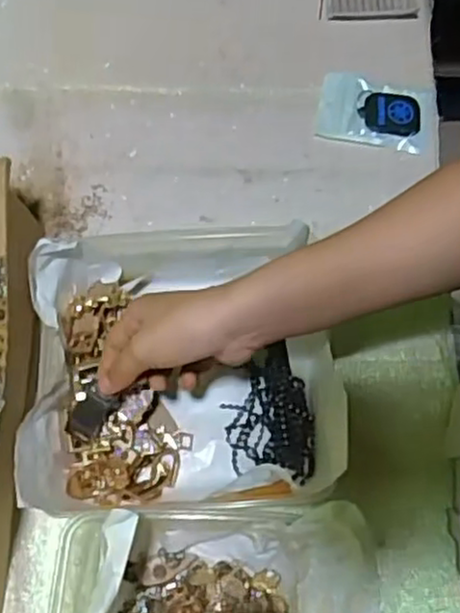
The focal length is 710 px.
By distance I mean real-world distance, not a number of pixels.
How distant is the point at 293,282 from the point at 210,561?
218mm

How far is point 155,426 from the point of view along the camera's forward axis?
1.739 feet

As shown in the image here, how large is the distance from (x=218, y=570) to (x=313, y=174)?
1.065 feet

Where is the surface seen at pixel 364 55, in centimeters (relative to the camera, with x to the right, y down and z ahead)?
(12.5, -23.2, 64.3)

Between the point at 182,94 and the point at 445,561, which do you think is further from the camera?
the point at 182,94

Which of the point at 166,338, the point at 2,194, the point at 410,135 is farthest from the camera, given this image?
the point at 410,135

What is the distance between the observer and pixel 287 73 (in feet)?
2.075

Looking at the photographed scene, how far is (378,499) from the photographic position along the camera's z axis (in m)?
0.513

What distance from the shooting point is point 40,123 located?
0.617 meters

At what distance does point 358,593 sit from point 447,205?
8.94 inches

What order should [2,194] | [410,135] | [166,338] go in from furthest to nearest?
[410,135]
[2,194]
[166,338]

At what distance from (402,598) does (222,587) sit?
0.128m

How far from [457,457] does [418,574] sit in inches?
3.80

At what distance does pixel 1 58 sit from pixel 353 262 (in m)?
0.407

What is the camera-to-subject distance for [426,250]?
39.4 cm

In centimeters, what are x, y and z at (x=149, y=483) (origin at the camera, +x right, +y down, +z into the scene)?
(-5.7, 12.8, 51.5)

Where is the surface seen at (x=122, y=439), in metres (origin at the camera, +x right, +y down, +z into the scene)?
(-0.073, 0.092, 0.493)

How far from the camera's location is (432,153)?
23.25 inches

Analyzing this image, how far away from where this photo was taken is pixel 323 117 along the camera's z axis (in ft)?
1.972

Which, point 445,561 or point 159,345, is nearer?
point 159,345

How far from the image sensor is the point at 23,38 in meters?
0.639

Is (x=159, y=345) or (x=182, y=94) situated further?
(x=182, y=94)

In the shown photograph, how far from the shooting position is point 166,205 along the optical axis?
1.948 feet
